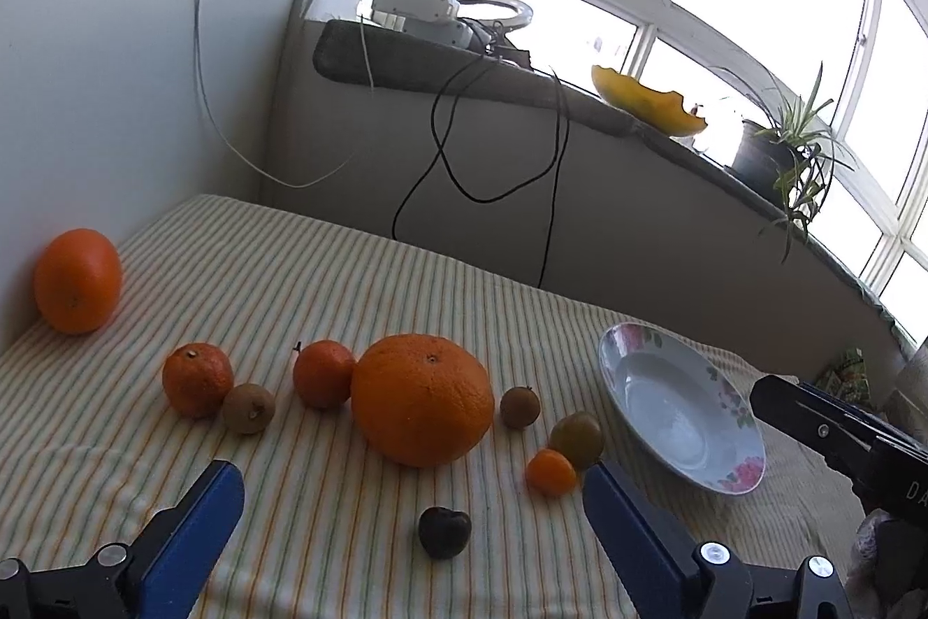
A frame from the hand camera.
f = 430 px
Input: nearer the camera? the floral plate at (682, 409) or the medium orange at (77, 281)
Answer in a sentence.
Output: Of the two, the floral plate at (682, 409) and the medium orange at (77, 281), the one nearest the camera is the medium orange.
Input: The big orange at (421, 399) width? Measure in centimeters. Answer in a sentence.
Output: Edge to edge, the big orange at (421, 399) spans 7 centimeters.
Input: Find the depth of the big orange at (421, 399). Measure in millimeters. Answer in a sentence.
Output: In this image, the depth of the big orange at (421, 399) is roughly 193 millimeters.
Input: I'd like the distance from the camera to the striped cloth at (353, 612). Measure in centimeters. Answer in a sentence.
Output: In camera coordinates, the striped cloth at (353, 612) has a depth of 15 centimeters.
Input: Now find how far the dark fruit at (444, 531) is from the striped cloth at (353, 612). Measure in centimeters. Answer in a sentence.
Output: The distance from the striped cloth at (353, 612) to the dark fruit at (444, 531) is 5 centimeters.
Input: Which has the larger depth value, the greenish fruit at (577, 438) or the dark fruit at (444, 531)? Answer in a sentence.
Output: Checking the greenish fruit at (577, 438) against the dark fruit at (444, 531), the farther from the camera turns out to be the greenish fruit.
